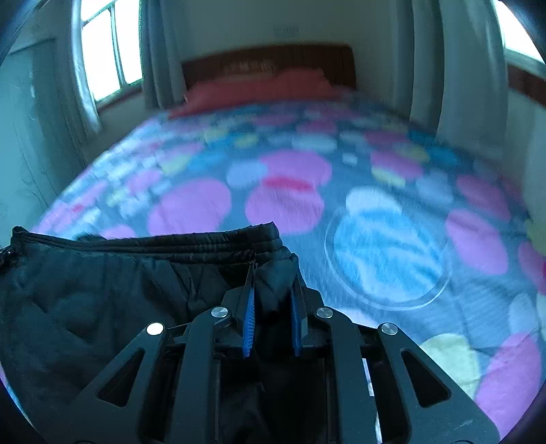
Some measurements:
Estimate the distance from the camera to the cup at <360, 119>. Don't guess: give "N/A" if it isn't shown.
N/A

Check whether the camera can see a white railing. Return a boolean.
False

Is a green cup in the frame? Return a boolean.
False

